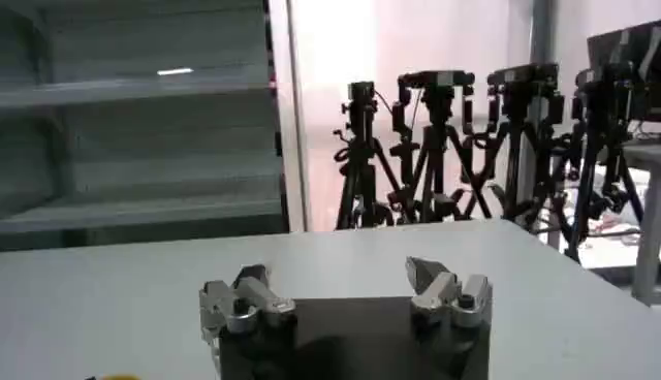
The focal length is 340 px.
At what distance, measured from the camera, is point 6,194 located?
1105 mm

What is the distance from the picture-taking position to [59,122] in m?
1.296

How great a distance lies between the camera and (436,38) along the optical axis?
4.798ft

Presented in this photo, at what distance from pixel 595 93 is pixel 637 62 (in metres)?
0.324

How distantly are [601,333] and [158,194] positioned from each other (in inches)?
49.43

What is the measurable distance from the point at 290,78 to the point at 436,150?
0.626m

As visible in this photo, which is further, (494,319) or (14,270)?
(14,270)

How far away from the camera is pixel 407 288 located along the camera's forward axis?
1.257 feet

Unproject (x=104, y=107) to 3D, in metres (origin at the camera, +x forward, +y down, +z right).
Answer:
(1.299, -0.340, -0.882)

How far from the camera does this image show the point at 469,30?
57.71 inches

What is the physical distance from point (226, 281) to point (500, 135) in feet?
3.626

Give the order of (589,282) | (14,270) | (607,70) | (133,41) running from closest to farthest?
(589,282)
(14,270)
(607,70)
(133,41)

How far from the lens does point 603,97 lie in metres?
1.067

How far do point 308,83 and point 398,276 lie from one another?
115.0 cm

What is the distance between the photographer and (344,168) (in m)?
1.126

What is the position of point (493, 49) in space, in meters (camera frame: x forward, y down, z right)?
(1.491, -0.647, 0.697)

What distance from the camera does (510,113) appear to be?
3.742 feet

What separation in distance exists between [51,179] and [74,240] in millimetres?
254

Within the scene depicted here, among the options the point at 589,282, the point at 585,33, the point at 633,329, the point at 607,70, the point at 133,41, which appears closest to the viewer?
the point at 633,329

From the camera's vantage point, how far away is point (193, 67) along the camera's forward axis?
1305 mm

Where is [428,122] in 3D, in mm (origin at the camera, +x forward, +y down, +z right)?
(1220, -265, 334)

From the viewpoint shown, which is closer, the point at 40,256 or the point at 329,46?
the point at 40,256
